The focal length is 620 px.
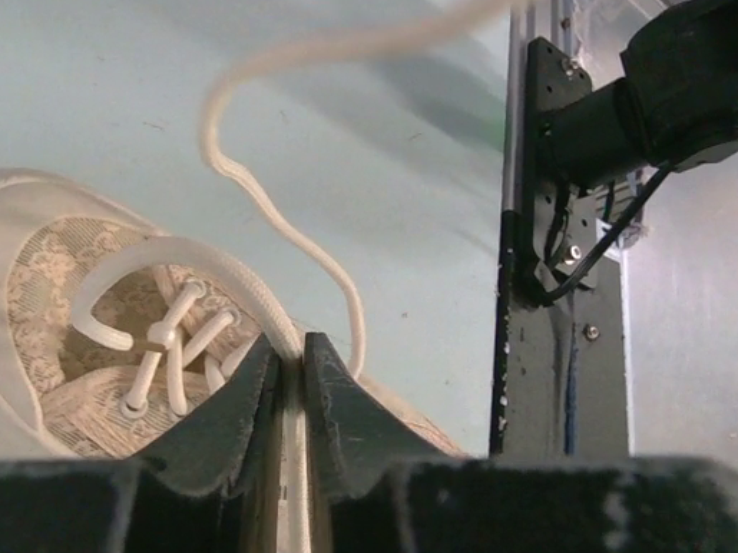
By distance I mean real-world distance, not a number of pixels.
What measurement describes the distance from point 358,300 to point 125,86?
0.509 feet

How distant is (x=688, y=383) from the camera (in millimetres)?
511

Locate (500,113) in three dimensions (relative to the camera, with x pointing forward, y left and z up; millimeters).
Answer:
(459, -94, 118)

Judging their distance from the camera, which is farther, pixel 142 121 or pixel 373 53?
pixel 373 53

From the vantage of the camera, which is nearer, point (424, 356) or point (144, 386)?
point (144, 386)

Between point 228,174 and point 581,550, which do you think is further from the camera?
point 228,174

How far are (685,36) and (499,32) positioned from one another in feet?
0.500

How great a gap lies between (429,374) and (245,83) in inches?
7.35

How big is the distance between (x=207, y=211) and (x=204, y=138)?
0.115 feet

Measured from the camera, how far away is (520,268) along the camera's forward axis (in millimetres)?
417

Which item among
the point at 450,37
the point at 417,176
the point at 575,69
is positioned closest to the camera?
the point at 417,176

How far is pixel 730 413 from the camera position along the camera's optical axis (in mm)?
538

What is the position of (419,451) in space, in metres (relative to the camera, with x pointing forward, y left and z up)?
(0.079, -0.006, -0.022)

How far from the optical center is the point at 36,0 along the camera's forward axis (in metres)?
0.259

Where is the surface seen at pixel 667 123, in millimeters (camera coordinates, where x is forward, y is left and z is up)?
(379, -173, 90)

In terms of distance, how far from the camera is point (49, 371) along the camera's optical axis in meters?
0.181

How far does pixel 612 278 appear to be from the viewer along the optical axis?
1.573ft

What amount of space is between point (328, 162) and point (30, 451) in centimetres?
22.0

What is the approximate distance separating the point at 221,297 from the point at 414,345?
0.491 ft

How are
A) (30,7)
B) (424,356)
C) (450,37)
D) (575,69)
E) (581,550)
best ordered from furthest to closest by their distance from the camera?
(575,69), (450,37), (424,356), (30,7), (581,550)

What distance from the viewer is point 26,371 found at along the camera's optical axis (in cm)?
17.7

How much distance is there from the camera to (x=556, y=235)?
436 millimetres

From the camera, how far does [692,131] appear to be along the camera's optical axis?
1.241 feet
